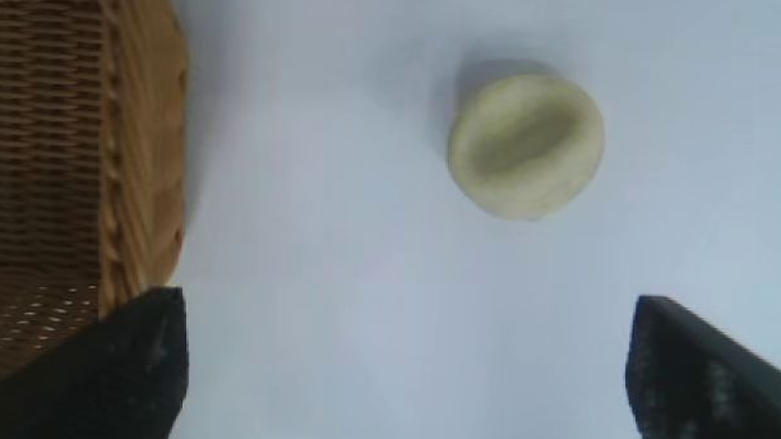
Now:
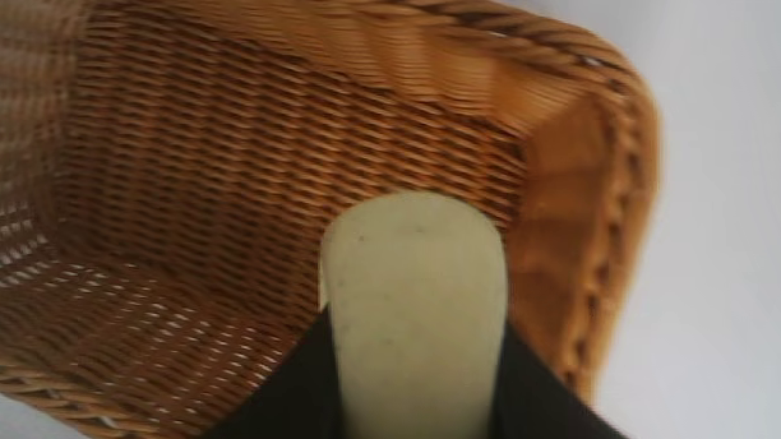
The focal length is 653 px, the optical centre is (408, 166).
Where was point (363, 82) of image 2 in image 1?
out of view
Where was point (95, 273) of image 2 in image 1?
out of view
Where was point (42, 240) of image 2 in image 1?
out of view
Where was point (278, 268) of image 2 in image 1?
out of view
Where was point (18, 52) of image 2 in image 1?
out of view
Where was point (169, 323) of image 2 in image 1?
out of view
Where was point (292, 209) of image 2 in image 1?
out of view
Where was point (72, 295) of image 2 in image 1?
out of view
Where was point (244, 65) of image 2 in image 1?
out of view
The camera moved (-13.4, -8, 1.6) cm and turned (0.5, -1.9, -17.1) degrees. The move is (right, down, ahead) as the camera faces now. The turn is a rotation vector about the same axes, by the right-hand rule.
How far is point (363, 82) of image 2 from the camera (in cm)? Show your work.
Match in image 1: out of view, so can't triangulate
Estimated depth ≈ 28.5 cm
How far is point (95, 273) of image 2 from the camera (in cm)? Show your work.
Match in image 1: out of view, so can't triangulate
Estimated depth ≈ 30.7 cm
